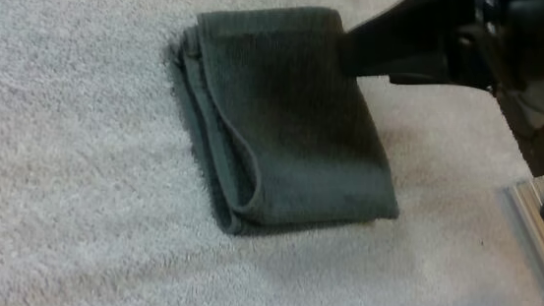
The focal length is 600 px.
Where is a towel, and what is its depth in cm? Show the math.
Pixel: (288, 151)
Edges: (246, 11), (311, 223)
Size in the image = sqrt((311 - 246)^2 + (223 - 11)^2) = 222 px
Physical size: about 14.1 cm
Distance = focal length * physical size / size in the image = 600 * 14.1 / 222 = 38.1 cm
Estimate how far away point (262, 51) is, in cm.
38.3
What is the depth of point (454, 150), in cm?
53.3
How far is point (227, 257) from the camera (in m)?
0.339
